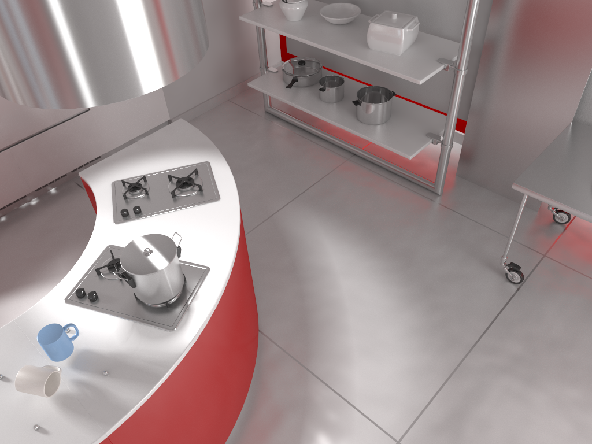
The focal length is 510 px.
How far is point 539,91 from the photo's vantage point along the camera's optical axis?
2896 mm

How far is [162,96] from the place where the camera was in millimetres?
4035

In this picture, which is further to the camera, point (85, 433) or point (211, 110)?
point (211, 110)

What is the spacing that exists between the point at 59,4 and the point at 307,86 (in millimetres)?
2800

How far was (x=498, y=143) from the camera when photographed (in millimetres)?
3261

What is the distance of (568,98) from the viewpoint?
9.20 ft

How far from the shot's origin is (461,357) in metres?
2.60

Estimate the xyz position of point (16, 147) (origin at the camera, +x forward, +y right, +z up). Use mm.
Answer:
(3366, -1835, 488)

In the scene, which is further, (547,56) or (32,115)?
(32,115)

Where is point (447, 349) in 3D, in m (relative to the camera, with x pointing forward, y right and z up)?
(2.63, 0.78, -0.66)

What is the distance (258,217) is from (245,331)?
1.27 m

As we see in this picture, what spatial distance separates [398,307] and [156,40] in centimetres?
202

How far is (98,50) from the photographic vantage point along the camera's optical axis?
124cm

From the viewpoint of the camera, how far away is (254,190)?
3627 mm

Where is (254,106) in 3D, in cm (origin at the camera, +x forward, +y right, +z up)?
(445, -36, 100)

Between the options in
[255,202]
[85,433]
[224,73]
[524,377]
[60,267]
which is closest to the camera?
[85,433]

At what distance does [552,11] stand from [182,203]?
6.89 feet

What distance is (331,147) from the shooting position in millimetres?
3961

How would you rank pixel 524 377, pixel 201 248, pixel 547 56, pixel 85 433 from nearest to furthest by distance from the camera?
1. pixel 85 433
2. pixel 201 248
3. pixel 524 377
4. pixel 547 56

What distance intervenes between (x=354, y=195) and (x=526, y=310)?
131 centimetres

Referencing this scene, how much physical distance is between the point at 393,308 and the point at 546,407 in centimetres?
86

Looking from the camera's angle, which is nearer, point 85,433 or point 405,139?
point 85,433

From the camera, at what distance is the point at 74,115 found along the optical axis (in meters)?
3.58
